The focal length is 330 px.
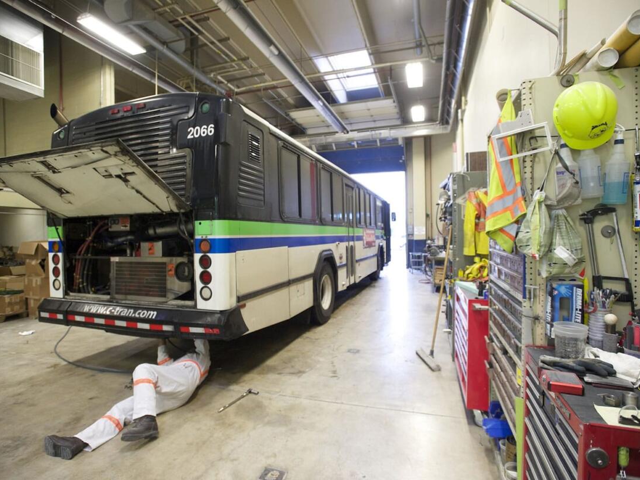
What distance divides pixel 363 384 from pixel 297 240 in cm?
190

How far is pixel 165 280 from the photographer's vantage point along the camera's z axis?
3173 mm

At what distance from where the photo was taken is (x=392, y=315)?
5.77 meters

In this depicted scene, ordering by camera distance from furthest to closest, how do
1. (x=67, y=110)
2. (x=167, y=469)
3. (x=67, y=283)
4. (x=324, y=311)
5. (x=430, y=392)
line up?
(x=67, y=110), (x=324, y=311), (x=67, y=283), (x=430, y=392), (x=167, y=469)

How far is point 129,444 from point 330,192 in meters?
4.25

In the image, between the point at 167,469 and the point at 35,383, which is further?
the point at 35,383

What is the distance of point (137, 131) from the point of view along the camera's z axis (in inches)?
126

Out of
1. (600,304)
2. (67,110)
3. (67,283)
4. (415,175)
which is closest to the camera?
(600,304)

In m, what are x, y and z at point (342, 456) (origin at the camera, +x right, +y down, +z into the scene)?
(0.14, 1.41, 2.16)

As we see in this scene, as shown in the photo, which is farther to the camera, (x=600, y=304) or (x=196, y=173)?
(x=196, y=173)

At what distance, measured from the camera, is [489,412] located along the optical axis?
2.32 m

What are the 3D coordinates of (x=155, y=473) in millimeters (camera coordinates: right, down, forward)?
(-997, 1413, 2010)

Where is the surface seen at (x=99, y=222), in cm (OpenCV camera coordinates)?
(-242, -20, 366)

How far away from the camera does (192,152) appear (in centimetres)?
293

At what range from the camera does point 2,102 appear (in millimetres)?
8067

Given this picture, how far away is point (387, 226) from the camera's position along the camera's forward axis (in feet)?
36.1

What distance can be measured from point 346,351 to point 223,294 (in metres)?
1.92

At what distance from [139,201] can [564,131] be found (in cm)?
310

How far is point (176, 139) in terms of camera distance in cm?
302

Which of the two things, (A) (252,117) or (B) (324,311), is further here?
(B) (324,311)

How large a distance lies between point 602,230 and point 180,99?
330cm

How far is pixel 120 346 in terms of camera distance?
14.4ft

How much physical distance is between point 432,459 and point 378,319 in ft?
11.2
